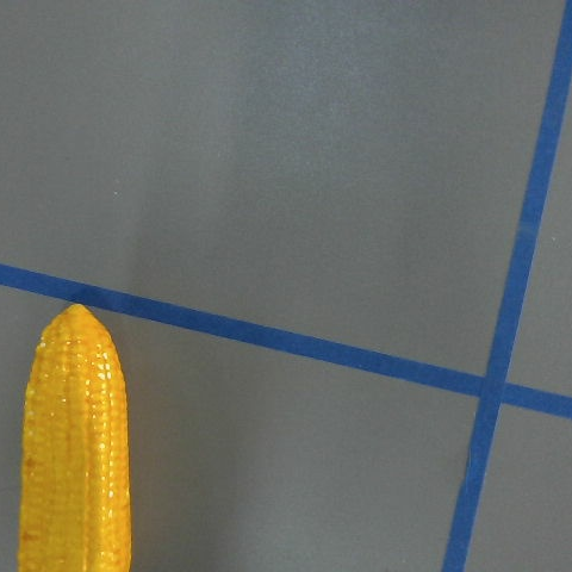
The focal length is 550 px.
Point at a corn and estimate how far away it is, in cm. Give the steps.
Location: (76, 453)
Endpoints: (22, 437), (128, 437)
Apparent size = 128 - 22 = 106 px
Real size ~ 4.5 cm
Depth = focal length * real size / apparent size = 550 * 4.5 / 106 = 23.3 cm
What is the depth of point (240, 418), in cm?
26.6
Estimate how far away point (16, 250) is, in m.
0.270
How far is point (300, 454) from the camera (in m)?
0.265
